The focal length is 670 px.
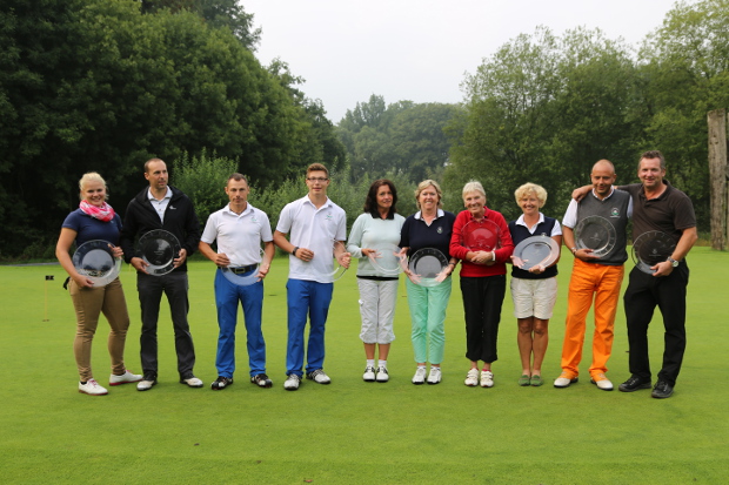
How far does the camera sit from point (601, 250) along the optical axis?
557 cm

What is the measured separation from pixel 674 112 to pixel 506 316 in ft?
103

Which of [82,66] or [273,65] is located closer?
[82,66]

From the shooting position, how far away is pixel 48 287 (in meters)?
13.7

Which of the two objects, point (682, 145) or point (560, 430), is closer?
point (560, 430)

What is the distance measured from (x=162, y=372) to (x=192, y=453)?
94.2 inches

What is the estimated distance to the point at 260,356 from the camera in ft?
19.0

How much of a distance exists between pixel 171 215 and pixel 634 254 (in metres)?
3.91

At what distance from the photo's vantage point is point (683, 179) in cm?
3897

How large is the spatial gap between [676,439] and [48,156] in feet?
84.7

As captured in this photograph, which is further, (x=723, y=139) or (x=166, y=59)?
(x=166, y=59)

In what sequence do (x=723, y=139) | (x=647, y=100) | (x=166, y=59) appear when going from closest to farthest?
(x=723, y=139), (x=166, y=59), (x=647, y=100)

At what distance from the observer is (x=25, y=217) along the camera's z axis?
2564cm

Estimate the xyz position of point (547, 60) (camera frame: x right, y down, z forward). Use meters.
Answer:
(12.24, -12.20, 44.66)

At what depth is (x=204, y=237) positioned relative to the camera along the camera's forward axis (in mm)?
5855

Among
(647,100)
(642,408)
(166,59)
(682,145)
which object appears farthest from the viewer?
(647,100)

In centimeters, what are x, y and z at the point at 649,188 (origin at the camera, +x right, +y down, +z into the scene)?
(234, -44, 548)

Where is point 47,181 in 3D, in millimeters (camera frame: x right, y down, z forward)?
(-12043, -2324, 25344)

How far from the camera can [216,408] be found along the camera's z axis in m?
5.05

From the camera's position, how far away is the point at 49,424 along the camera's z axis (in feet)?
15.2

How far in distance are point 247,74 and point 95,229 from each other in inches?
1182

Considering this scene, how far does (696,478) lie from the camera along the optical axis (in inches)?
142

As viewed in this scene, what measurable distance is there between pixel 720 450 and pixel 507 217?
39.4 m
